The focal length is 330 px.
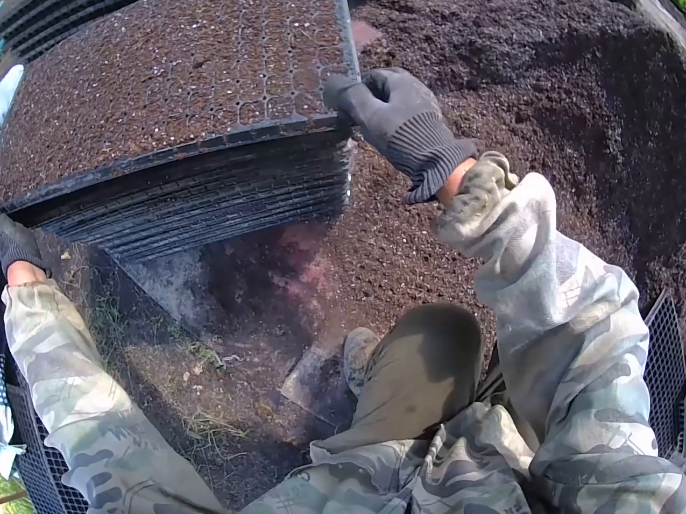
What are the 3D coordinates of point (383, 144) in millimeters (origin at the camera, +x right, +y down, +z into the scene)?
(30, -85, 240)

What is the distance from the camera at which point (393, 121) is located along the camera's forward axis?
0.229 metres

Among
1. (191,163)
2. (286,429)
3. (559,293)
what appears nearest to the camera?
(559,293)

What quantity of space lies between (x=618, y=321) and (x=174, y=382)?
2.779 feet

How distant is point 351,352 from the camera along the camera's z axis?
654 mm

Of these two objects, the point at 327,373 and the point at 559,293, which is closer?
the point at 559,293

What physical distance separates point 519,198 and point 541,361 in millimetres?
142

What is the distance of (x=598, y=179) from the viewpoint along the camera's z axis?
63.3 cm

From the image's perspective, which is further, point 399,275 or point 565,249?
point 399,275

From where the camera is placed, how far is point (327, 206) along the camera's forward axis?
0.671m

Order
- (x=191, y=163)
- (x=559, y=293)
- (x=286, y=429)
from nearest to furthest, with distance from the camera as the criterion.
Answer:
(x=559, y=293), (x=191, y=163), (x=286, y=429)

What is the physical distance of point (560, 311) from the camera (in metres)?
0.191

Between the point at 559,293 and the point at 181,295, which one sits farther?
the point at 181,295

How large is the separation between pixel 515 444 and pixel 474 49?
0.820m

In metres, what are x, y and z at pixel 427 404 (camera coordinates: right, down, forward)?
(0.091, 0.163, 0.329)

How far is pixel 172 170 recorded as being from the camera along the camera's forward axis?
30.9 cm

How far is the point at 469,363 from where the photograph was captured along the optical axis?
34.0 cm

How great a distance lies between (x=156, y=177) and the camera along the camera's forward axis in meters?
0.315

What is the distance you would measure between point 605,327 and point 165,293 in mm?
830

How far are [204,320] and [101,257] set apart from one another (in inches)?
14.62

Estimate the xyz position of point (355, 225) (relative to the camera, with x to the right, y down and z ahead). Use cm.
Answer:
(2.7, -6.8, 71.3)

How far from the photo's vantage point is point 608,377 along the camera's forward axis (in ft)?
0.541

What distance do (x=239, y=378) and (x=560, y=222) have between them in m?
0.854
